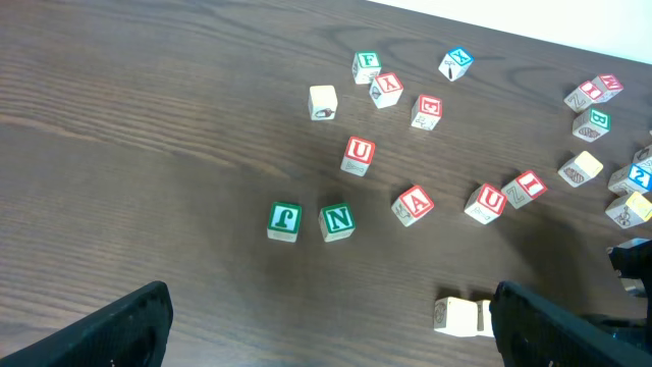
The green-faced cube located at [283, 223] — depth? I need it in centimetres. approximately 32.8 cm
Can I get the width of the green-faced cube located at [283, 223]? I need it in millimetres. approximately 29 mm
